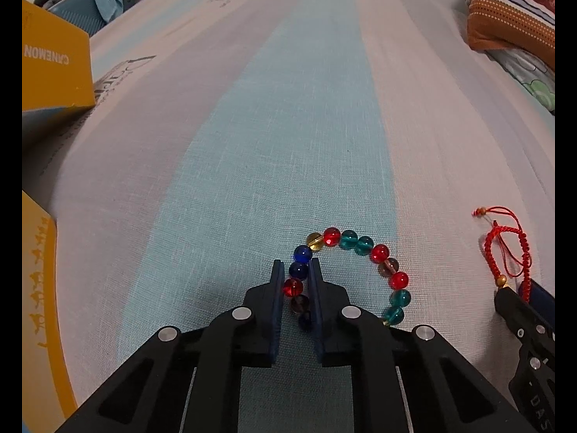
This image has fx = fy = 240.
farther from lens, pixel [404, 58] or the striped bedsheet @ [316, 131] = pixel [404, 58]
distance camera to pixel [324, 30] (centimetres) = 30.3
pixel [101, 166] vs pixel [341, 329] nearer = pixel [341, 329]
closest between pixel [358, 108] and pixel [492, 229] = pixel [492, 229]
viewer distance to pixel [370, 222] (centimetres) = 13.3
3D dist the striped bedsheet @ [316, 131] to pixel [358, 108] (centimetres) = 5.3
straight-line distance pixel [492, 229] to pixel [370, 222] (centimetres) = 10.1
